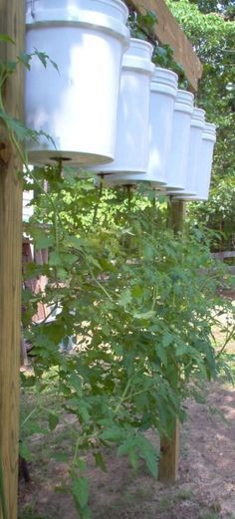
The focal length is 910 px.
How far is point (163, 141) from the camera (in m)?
2.914
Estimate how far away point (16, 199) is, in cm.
218.7
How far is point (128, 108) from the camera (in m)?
2.593
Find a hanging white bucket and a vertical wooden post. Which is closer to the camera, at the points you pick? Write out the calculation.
Hanging white bucket: at (132, 112), depth ≈ 260.3 cm
Vertical wooden post: at (173, 441), depth ≈ 382.8 cm
Compare the depths: 260.3 < 382.8
Closer to the camera: hanging white bucket
